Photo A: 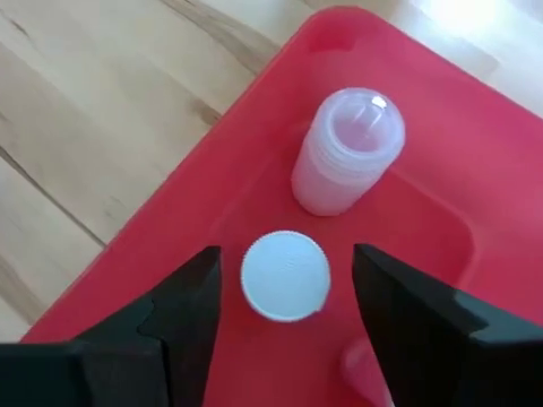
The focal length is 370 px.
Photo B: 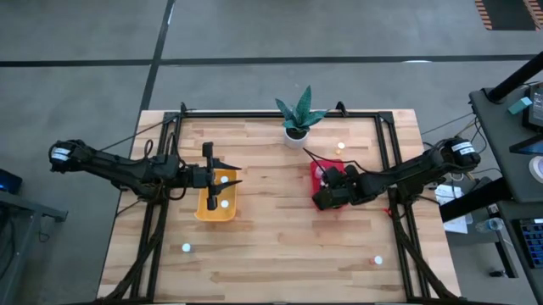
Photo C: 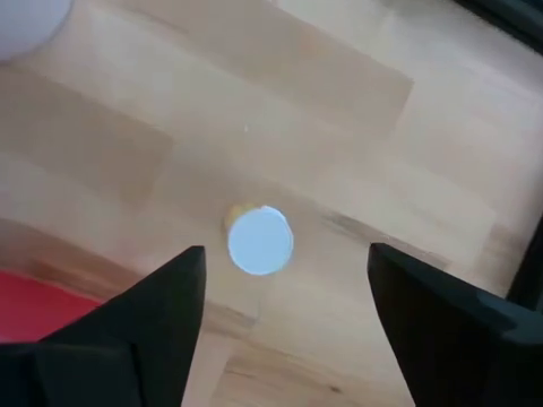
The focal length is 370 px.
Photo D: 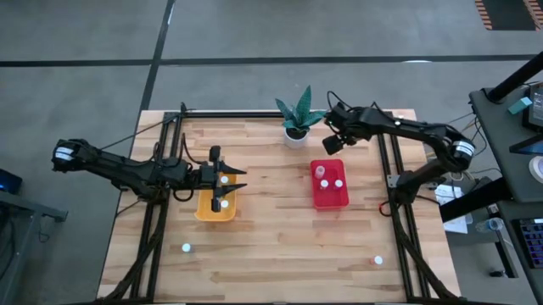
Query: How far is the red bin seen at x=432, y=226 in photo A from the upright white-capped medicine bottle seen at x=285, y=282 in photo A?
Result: 10.2 cm
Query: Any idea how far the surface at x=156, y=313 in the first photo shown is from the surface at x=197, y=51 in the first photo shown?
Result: 17.1 cm
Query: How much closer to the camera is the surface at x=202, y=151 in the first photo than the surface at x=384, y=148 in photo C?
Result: 9.8 cm
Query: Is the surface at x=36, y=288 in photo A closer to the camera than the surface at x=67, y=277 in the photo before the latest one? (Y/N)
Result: Y
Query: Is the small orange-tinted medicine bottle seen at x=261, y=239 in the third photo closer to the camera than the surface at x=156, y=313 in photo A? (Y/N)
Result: N
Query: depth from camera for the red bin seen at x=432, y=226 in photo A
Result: 17.5 cm
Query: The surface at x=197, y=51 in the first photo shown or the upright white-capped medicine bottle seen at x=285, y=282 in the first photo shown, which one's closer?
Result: the upright white-capped medicine bottle seen at x=285, y=282 in the first photo shown
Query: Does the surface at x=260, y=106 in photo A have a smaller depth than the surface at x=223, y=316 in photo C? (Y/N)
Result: Y
